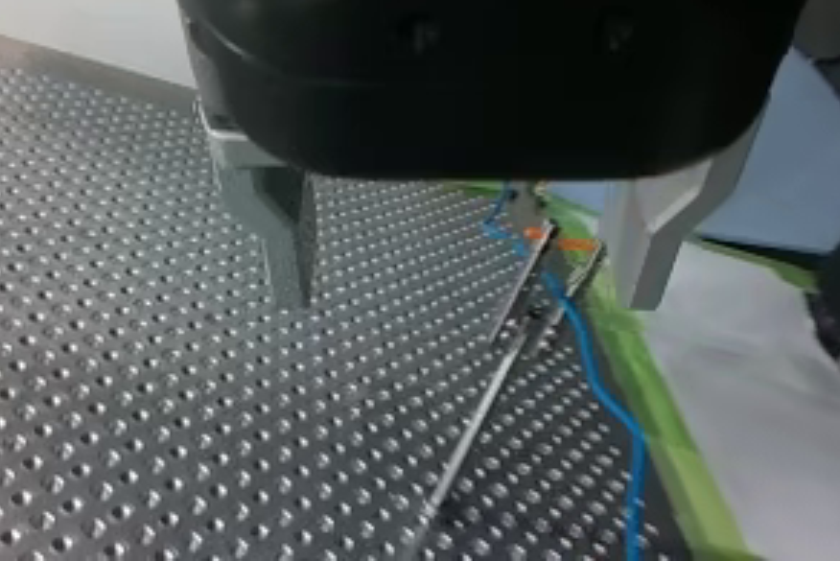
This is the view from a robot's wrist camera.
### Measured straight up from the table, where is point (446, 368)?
0.0 cm

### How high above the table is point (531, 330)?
11.9 cm

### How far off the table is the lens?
30.3 cm

